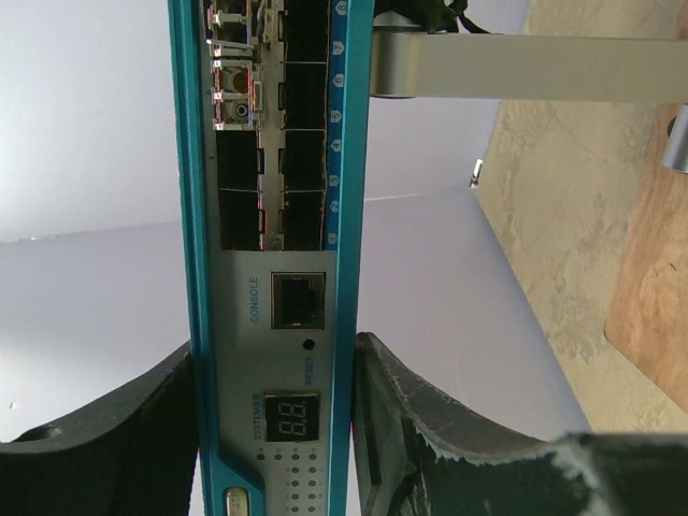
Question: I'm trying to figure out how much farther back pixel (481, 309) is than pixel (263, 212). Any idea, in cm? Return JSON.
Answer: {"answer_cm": 54.4}

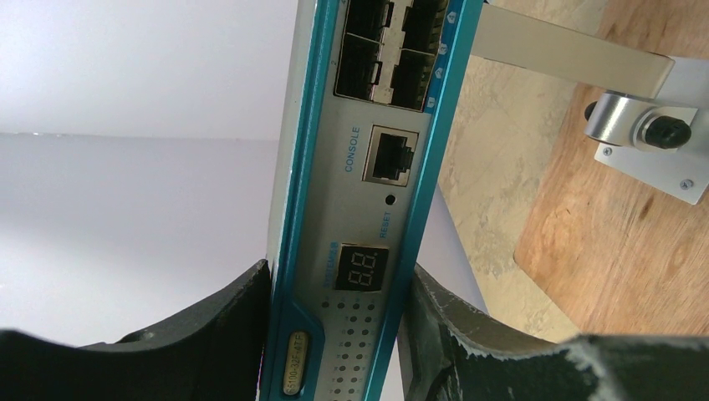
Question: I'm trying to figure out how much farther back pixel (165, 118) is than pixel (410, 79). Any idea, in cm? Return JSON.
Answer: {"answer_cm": 54.6}

